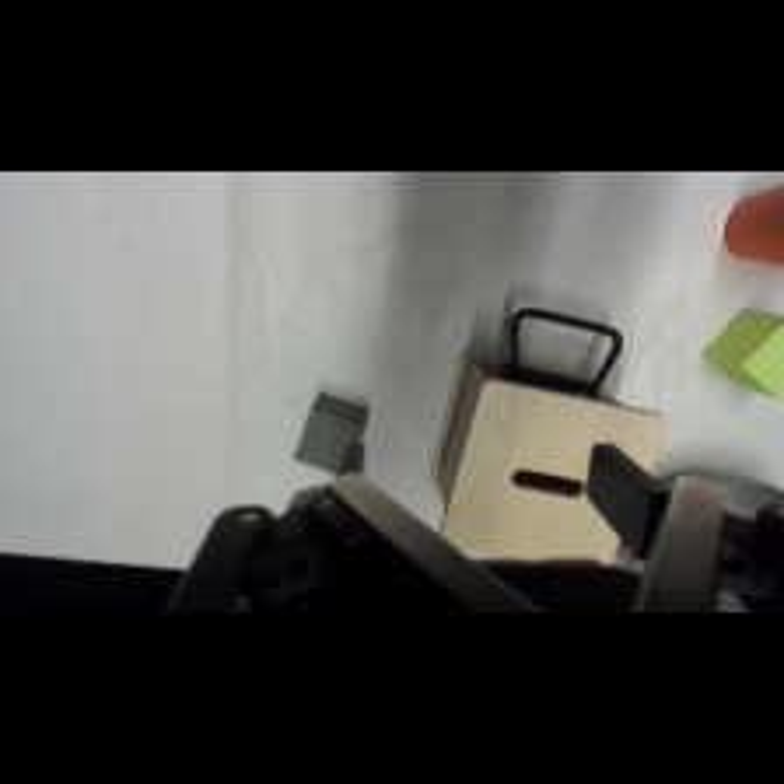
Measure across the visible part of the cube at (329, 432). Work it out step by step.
Actual size ≈ 5.6 cm
Edges: (305, 424), (361, 443)
Size in pixels = sqrt((361 - 305)^2 + (443 - 424)^2) = 59 px
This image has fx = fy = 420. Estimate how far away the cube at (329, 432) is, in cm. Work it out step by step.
Depth = focal length * actual size / size in pixels = 420 * 5.6 / 59 = 39.9 cm
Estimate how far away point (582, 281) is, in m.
0.415
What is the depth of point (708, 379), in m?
0.444
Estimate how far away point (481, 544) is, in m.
0.377
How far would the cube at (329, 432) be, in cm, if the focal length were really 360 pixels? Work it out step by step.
Depth = focal length * actual size / size in pixels = 360 * 5.6 / 59 = 34.2 cm
